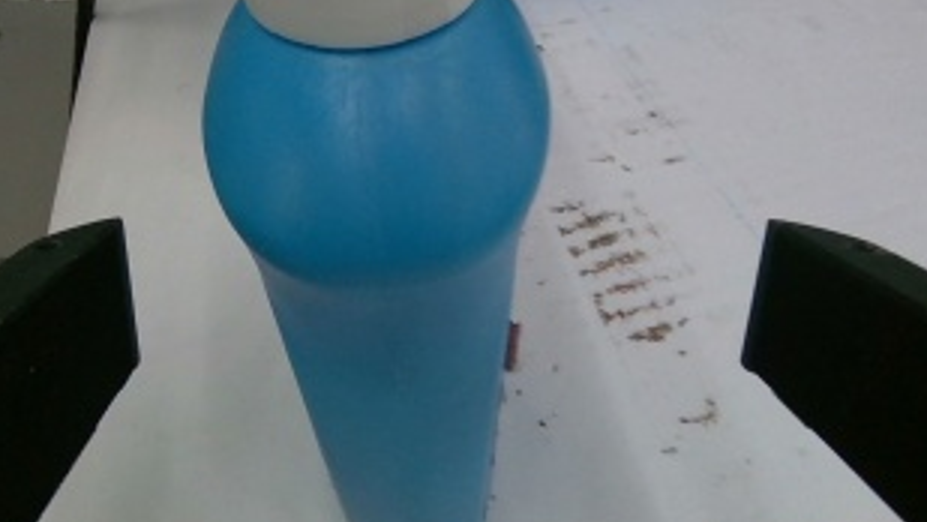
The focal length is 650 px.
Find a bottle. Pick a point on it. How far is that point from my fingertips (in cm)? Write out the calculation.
Where the fingertips would meet: pixel (428, 244), depth ≈ 11.2 cm
Bottle: pixel (376, 121), depth ≈ 7.8 cm
Ahead = object depth - fingertip depth = 7.8 - 11.2 = -3.4 cm
Right of the fingertips ≈ -0.9 cm
Down from the fingertips ≈ -1.7 cm
Distance = sqrt(ahead^2 + right^2 + down^2) = sqrt((-3.4)^2 + (-0.9)^2 + (-1.7)^2) = 3.9 cm
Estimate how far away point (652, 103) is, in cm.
32.6
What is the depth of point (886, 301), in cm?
7.2
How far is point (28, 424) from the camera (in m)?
0.069
